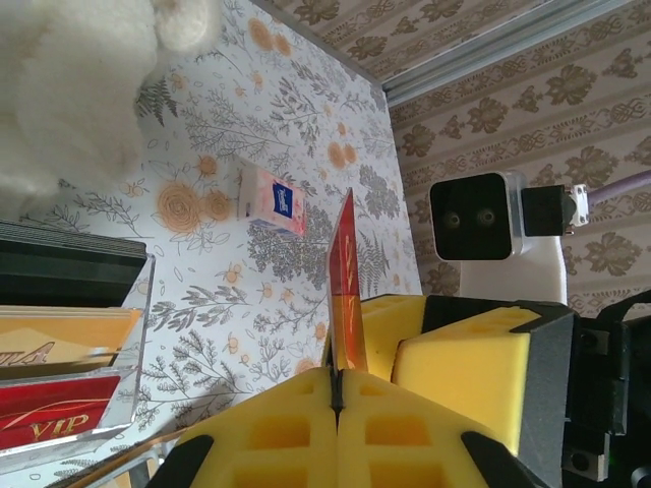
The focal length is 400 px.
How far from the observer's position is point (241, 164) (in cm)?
41.0

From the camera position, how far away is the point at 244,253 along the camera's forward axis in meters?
0.390

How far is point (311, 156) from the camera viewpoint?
20.32 inches

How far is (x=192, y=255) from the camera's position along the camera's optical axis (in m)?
0.341

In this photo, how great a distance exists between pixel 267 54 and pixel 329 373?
0.479 metres

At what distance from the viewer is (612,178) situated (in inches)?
23.80

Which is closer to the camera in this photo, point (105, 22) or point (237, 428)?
point (237, 428)

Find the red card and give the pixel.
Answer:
(344, 295)

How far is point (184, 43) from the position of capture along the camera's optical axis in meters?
0.249

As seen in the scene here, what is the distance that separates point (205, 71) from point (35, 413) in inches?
12.75

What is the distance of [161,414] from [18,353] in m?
0.123

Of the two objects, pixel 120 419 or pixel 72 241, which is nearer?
pixel 72 241

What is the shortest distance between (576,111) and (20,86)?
2.373 feet

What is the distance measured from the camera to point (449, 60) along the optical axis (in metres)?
0.730

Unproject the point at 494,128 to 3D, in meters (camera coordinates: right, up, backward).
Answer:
(0.299, 0.209, -0.710)

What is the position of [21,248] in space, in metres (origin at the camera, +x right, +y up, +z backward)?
(-0.143, -0.002, -0.182)

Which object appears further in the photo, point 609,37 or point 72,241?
point 609,37

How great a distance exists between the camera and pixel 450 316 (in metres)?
0.184
